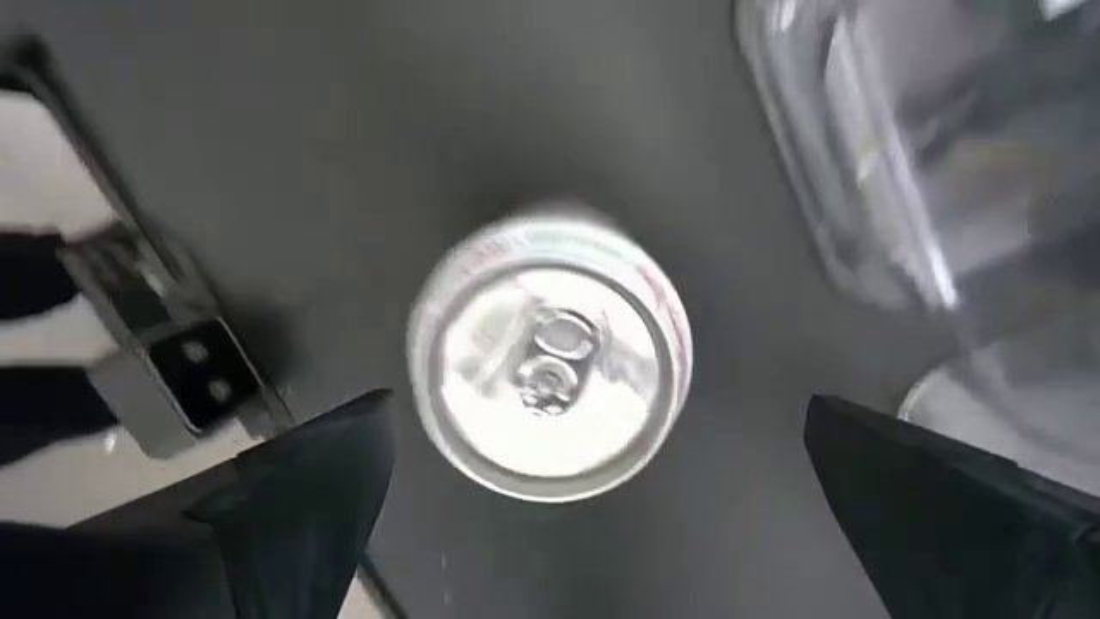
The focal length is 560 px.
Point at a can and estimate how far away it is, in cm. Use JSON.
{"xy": [552, 332], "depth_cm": 12.6}
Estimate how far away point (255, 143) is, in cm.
23.3
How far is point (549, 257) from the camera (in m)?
0.123
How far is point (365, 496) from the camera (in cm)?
9.1
